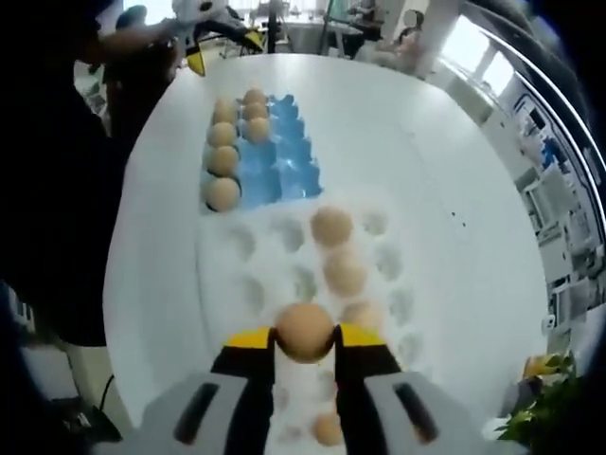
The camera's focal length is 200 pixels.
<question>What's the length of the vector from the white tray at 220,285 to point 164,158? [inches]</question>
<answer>9.8in</answer>
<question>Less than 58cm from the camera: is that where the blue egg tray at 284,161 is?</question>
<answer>yes</answer>
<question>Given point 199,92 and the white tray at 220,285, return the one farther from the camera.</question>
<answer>point 199,92</answer>
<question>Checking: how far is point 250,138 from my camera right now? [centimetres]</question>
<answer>23.2cm</answer>
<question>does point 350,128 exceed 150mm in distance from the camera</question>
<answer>yes</answer>
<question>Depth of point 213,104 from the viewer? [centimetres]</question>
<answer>32.2cm</answer>
